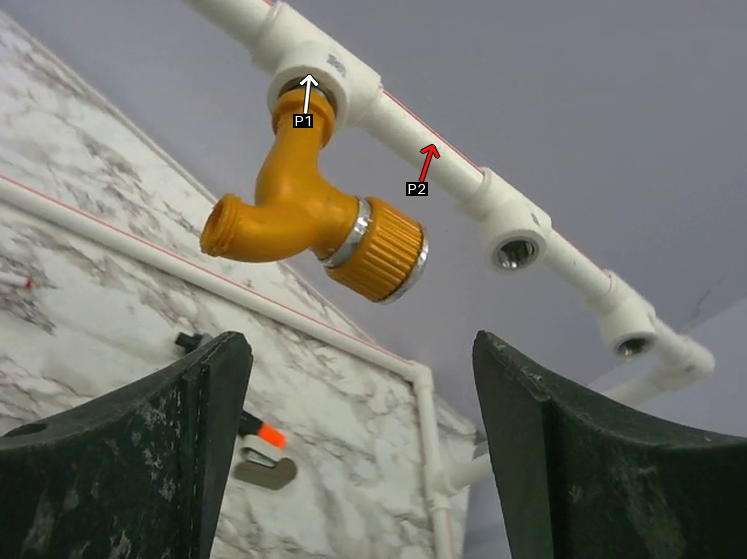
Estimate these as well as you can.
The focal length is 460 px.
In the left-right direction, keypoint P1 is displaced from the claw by 2 cm to the left.
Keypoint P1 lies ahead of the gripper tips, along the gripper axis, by 12 cm.
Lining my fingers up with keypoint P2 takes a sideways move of 4 cm to the right.
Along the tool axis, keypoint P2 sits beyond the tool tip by 15 cm.
